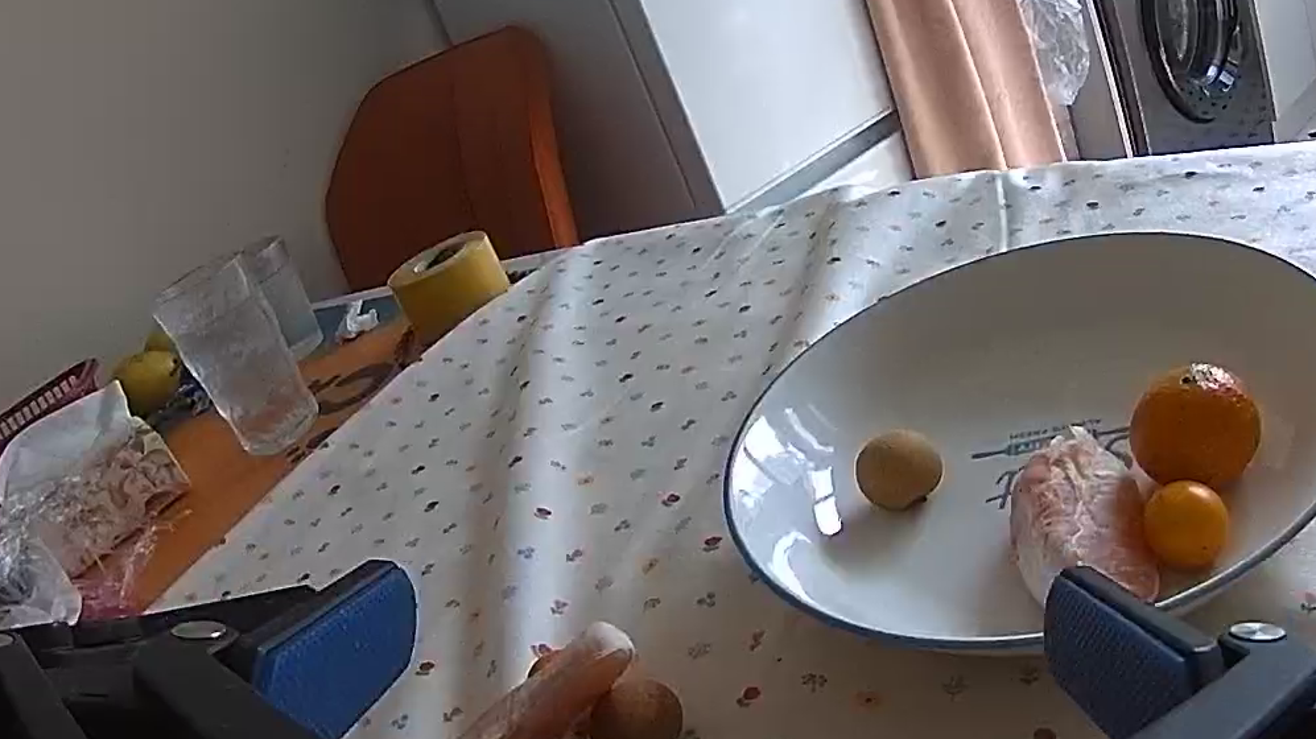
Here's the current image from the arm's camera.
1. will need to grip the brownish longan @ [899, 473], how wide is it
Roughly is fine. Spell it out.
Three centimetres.
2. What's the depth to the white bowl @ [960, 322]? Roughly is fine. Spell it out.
Thirty-seven centimetres.
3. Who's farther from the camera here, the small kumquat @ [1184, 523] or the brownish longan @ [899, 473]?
The brownish longan.
